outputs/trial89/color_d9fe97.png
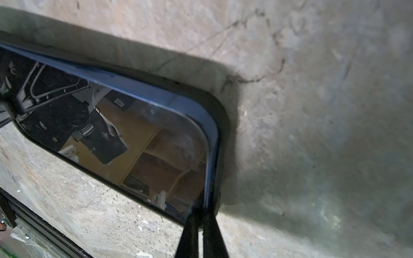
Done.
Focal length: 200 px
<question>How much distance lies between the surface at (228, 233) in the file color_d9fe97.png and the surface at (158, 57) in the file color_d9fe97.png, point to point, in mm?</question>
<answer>90 millimetres</answer>
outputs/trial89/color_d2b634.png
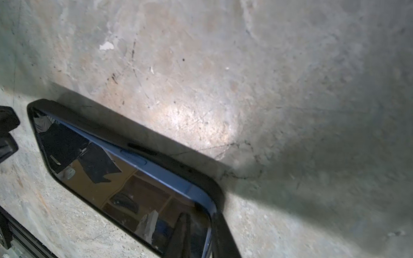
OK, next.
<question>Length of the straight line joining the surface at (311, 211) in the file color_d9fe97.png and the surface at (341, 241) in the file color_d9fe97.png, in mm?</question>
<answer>16 millimetres</answer>
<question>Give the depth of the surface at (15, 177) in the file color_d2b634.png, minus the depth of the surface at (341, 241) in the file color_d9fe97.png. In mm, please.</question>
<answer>156 millimetres</answer>
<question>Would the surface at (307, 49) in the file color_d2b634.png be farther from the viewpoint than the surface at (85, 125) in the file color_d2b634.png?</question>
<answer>No</answer>
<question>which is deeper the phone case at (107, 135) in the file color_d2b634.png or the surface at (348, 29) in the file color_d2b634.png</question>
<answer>The phone case at (107, 135) in the file color_d2b634.png</answer>
